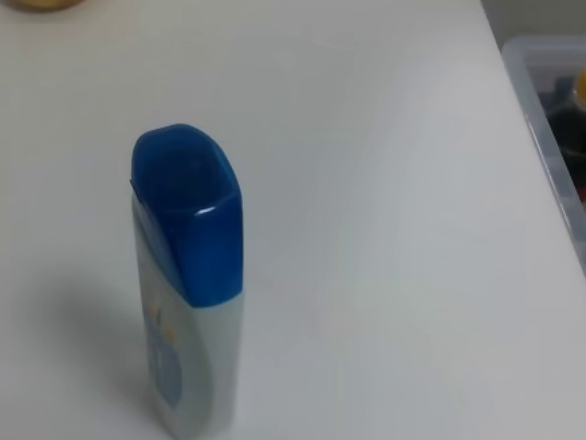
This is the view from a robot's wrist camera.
Input: Find the distance between point [419, 433] and the camera. (in millimeters)
Output: The camera depth at point [419, 433] is 404 mm.
Input: Is the blue cap located at [189, 285] nearer the camera than point [298, 366], or is it the reverse?
Output: Of the blue cap located at [189, 285] and point [298, 366], the camera is closer to the blue cap located at [189, 285].
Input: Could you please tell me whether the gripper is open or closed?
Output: I'm afraid the gripper can't be seen in this photo, so I can't tell whether it is open or closed.
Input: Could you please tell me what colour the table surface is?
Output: White or light grey.
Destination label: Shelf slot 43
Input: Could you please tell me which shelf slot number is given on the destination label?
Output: The destination label gives shelf slot 43.
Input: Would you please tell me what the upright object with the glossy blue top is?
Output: It appears to be a plastic bottle, like one for lotion or shampoo.
